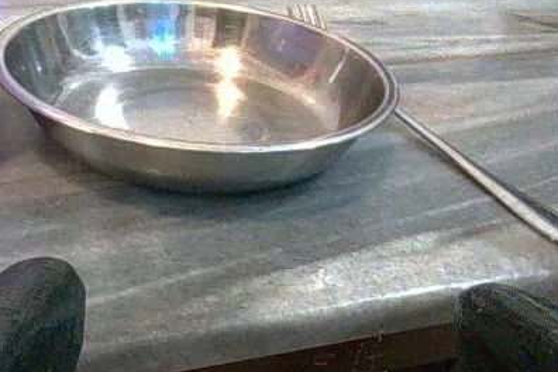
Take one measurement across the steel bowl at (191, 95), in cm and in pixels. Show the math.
Physical span ≈ 14.5 cm
Edges: (5, 87), (394, 104)
Span in the image = √((394 - 5)² + (104 - 87)²) = 389 px
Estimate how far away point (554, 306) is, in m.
0.083
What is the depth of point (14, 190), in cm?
20.3
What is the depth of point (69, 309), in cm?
9.2
